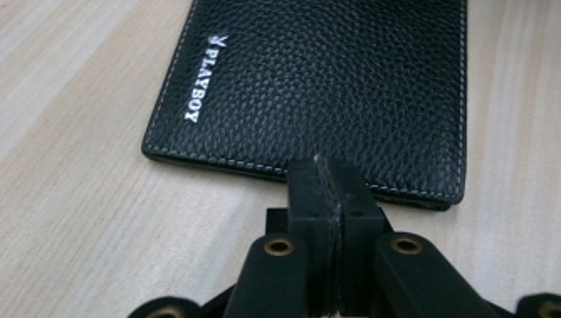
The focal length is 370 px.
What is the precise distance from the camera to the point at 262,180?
127 mm

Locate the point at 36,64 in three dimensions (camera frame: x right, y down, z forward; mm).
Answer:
(-97, -37, 146)

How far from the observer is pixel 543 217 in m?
0.118

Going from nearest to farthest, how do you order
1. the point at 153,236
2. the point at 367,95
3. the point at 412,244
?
the point at 412,244, the point at 153,236, the point at 367,95

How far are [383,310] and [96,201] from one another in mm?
99

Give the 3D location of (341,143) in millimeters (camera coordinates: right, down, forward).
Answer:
(22, -5, 131)

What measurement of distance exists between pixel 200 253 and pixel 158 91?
65 mm

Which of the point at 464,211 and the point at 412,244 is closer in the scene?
the point at 412,244

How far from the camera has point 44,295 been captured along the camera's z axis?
0.112m

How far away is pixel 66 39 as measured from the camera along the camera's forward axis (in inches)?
5.95

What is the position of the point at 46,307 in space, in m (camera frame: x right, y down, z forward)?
(-0.071, 0.045, 0.111)

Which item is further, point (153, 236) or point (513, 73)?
point (513, 73)

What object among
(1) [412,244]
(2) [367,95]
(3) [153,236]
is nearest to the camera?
(1) [412,244]

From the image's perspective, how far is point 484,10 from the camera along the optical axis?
0.155 m

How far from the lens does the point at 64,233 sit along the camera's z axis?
120mm

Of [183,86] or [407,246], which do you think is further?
[183,86]

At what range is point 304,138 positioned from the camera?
0.433ft

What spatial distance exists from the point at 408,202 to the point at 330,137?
0.036 meters

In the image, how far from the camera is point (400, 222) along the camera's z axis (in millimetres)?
123

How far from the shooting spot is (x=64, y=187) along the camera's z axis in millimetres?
126

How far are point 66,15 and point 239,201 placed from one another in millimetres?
112

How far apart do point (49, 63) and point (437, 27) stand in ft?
0.519

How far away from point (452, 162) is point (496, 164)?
16 mm
